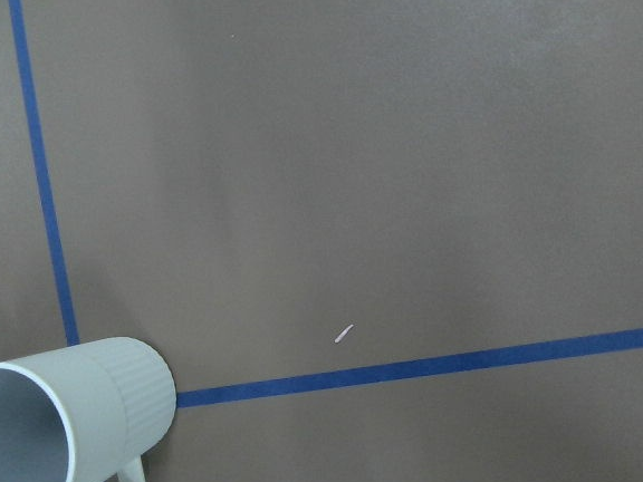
**Question:** the camera and the spot at pixel column 271, row 88 less than 50cm apart? (yes/no)
**Answer:** yes

**Question:** Camera distance of the spot at pixel column 41, row 67?
**Answer:** 36cm from the camera.

**Question:** Would you say the spot at pixel column 495, row 167 or the spot at pixel column 161, row 67 is farther from the camera?
**Answer:** My answer is the spot at pixel column 161, row 67.

**Question:** Need depth of the spot at pixel column 453, row 242 from the camera.
**Answer:** 29cm from the camera.

**Question:** Say how far the spot at pixel column 453, row 242 is from the spot at pixel column 584, row 375.
**Answer:** About 10cm apart.

**Question:** Determine the distance from the spot at pixel column 41, row 67 to the spot at pixel column 495, row 167.
**Answer:** Roughly 31cm in a straight line.

